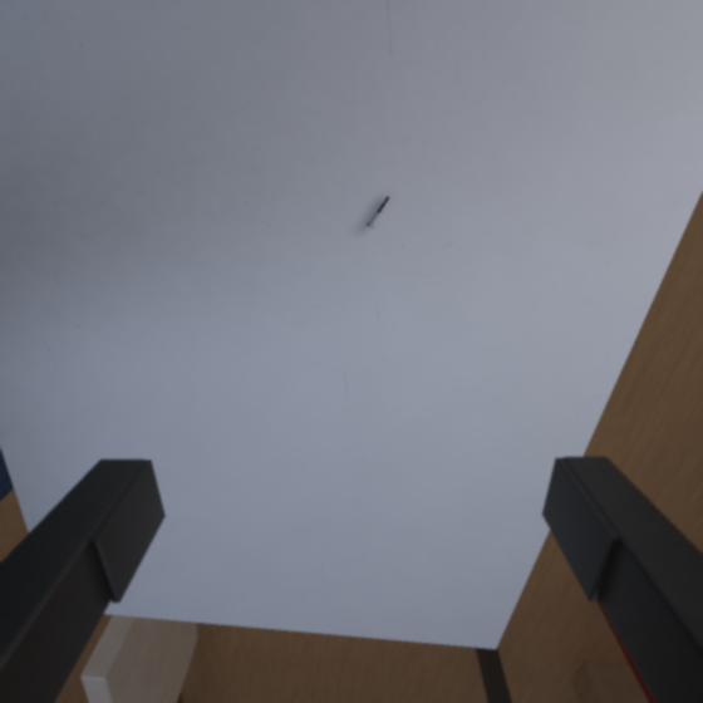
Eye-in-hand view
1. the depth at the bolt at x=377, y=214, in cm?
29.1
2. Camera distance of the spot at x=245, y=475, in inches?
15.9
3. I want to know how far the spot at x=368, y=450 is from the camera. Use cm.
38.7
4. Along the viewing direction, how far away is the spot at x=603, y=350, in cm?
33.8
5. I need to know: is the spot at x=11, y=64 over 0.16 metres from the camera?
Yes.
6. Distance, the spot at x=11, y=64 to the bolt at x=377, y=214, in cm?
24.6
